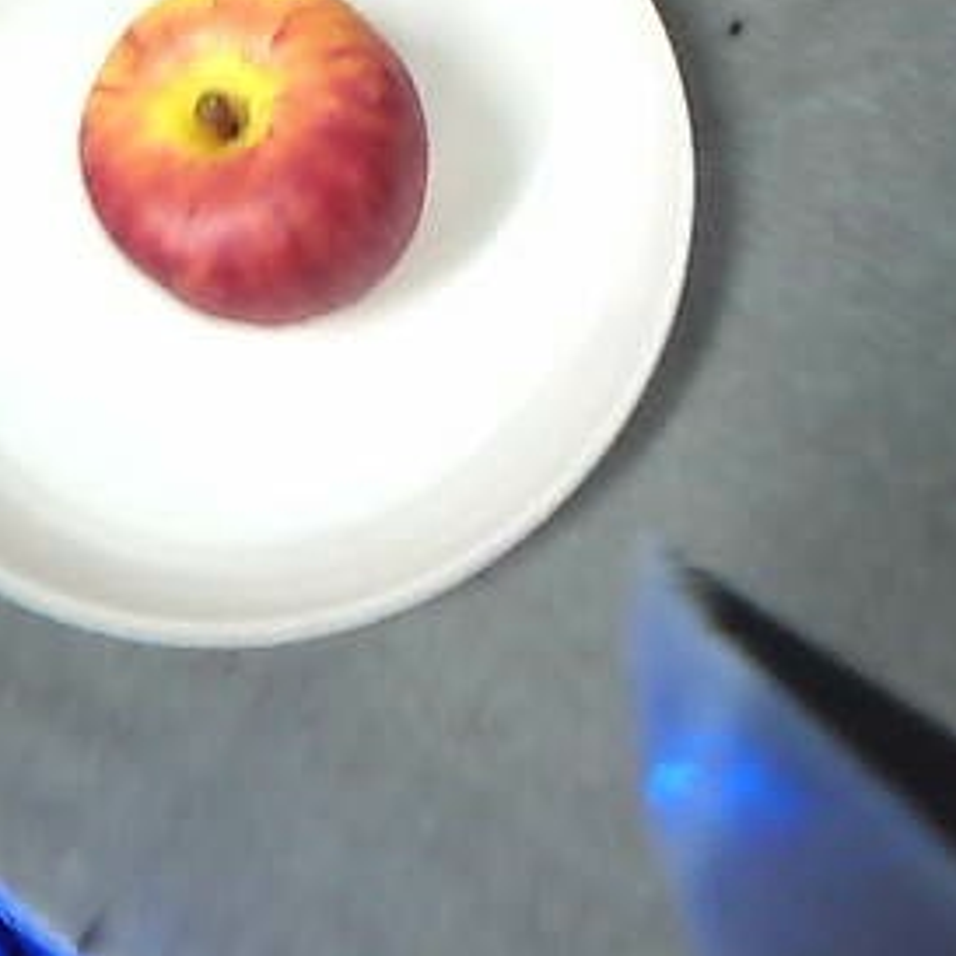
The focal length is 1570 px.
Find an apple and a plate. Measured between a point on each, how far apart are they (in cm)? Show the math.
Apple: pixel (253, 138), depth ~ 30.5 cm
Plate: pixel (159, 470), depth ~ 34.9 cm
Offset across the image ~ 7.3 cm
Depth offset = 34.9 - 30.5 = 4.4 cm
Straight-line distance = sqrt(offset across the image**2 + depth offset**2) = sqrt(7.3**2 + 4.4**2) = 8.5 cm
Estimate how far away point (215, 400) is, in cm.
35.2
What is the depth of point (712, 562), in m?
0.338
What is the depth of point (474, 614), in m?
0.341
